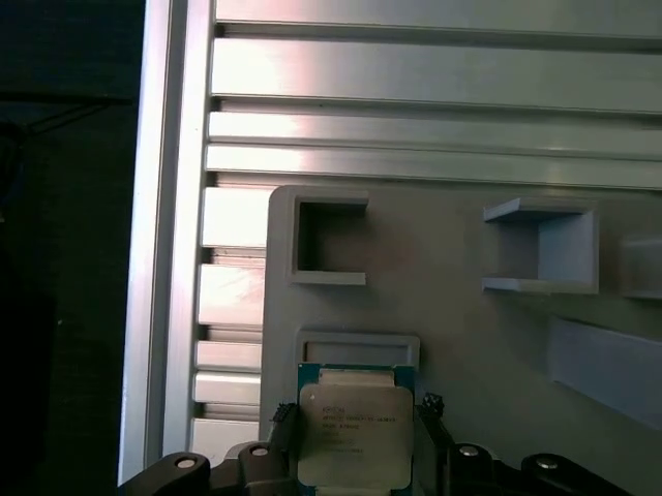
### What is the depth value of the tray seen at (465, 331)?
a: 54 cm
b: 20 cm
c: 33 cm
b: 20 cm

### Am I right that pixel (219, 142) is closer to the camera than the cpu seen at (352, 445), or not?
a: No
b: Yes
a: No

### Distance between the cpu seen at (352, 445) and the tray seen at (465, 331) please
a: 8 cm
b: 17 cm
a: 8 cm

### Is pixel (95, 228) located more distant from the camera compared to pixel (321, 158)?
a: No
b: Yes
b: Yes

